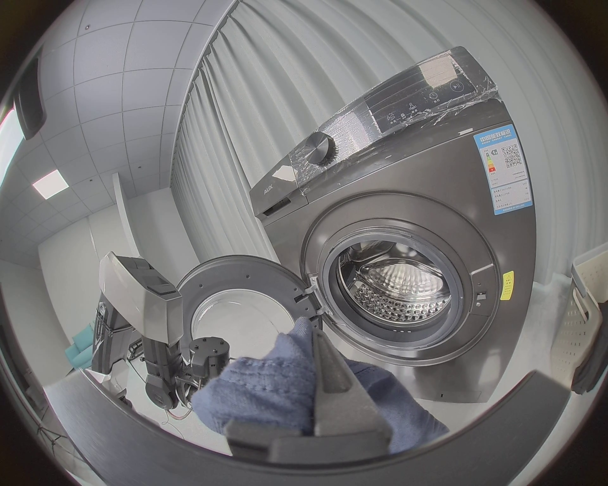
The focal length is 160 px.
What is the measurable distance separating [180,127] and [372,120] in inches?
126.02

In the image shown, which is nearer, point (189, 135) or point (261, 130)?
point (261, 130)

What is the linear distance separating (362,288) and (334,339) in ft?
0.75

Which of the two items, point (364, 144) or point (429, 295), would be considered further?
point (429, 295)

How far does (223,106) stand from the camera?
43.53 inches

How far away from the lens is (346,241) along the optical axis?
32.7cm

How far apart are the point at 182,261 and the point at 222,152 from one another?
9.972 feet

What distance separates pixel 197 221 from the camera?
2.53 meters

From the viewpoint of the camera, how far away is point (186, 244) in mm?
3376

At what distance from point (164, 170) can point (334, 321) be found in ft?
13.93

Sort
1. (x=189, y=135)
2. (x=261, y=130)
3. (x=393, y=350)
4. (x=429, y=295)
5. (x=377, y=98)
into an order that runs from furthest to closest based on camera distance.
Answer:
(x=189, y=135), (x=261, y=130), (x=429, y=295), (x=393, y=350), (x=377, y=98)

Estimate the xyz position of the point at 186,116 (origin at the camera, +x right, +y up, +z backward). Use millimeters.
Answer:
(-1684, 1798, -1655)

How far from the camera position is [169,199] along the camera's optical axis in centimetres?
333.5

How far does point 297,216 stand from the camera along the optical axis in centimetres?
38.2

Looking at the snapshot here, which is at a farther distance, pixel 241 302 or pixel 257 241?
pixel 257 241

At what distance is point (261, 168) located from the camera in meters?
1.10

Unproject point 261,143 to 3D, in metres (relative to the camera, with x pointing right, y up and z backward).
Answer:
(-0.299, 0.688, -1.017)

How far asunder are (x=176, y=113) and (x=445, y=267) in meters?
3.20

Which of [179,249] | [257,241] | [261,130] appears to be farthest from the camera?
[179,249]

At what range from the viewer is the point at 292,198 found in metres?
0.36

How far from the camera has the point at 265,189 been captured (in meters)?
0.42

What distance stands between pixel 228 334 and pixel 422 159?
543mm

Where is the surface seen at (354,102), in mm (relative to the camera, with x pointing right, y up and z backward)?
(80, 223, -207)
